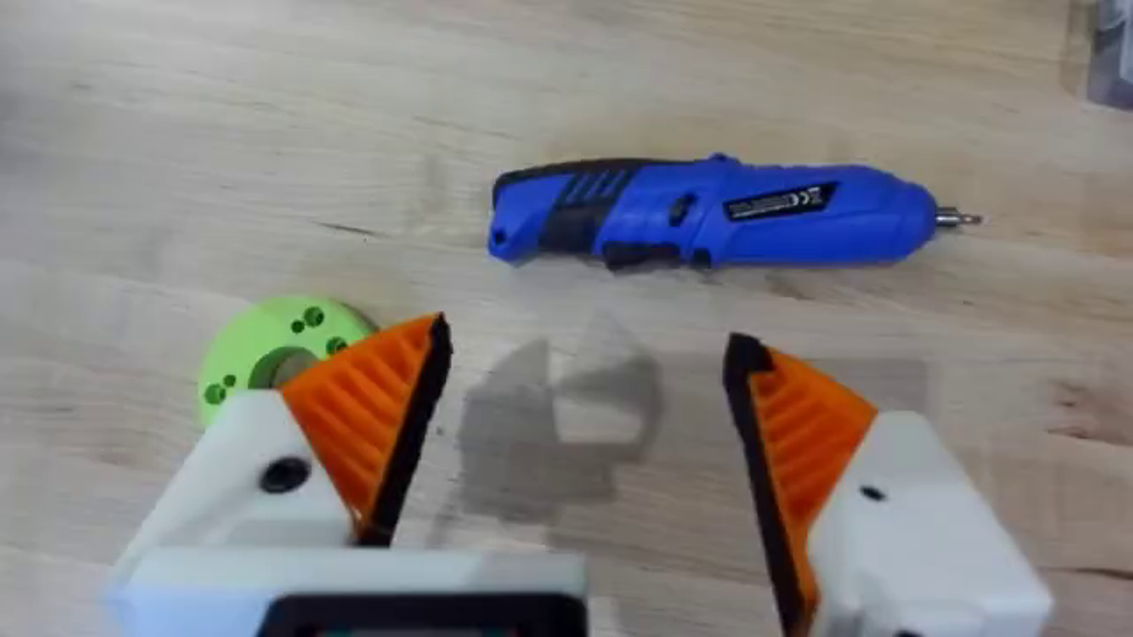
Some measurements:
the blue screwdriver longest visible dimension:
19.7 cm.
the blue screwdriver_width:
4.8 cm.
